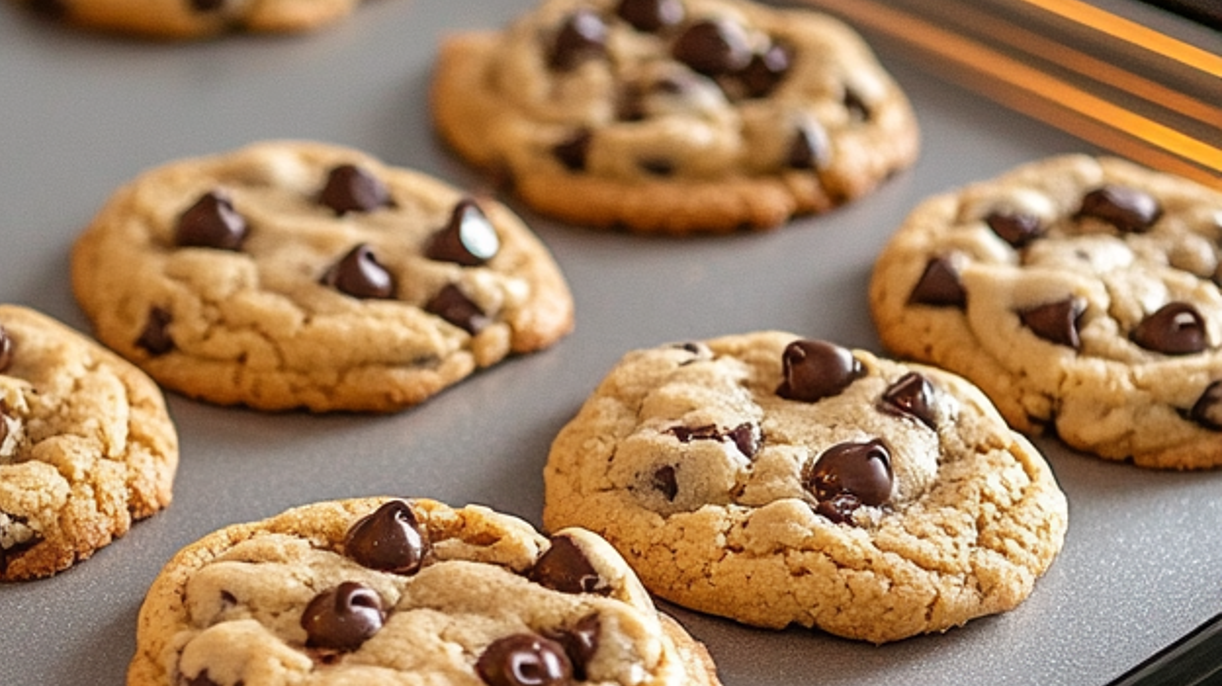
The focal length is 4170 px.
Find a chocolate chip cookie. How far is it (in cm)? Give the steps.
Position in the image: (411, 671)
Edge pixels: (133, 665), (716, 681)
Size in pixels = sqrt((716 - 133)^2 + (681 - 665)^2) = 583 px
True size ≈ 8.8 cm
Distance = focal length * true size / size in pixels = 4170 * 8.8 / 583 = 62.9 cm
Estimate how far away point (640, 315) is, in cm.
74.4
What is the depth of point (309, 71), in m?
0.820
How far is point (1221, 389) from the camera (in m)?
0.697
